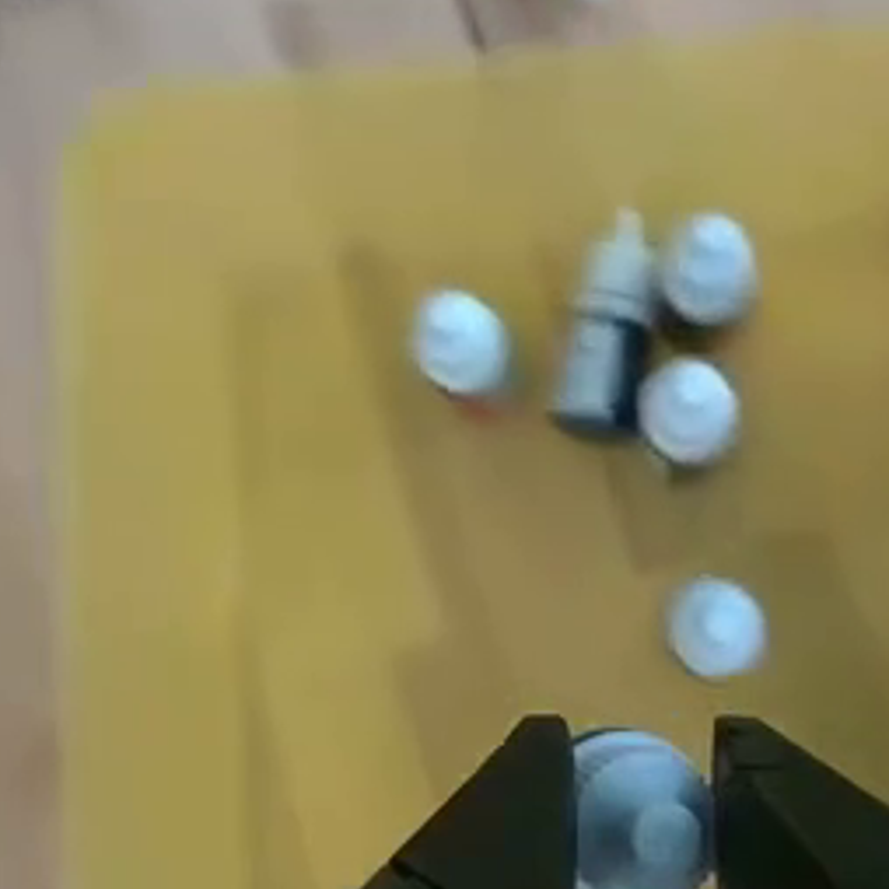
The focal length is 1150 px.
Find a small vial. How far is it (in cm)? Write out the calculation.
Pixel: (610, 341)
Edge pixels: (588, 434), (633, 210)
Apparent size = √((633 − 588)² + (434 − 210)²) = 228 px
True size ≈ 5.0 cm
Depth = focal length × true size / apparent size = 1150 × 5.0 / 228 = 25.2 cm
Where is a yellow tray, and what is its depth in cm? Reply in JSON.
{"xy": [369, 572], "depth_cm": 25.5}
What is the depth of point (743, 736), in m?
0.102
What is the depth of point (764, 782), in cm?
9.2
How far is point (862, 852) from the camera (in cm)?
7.8
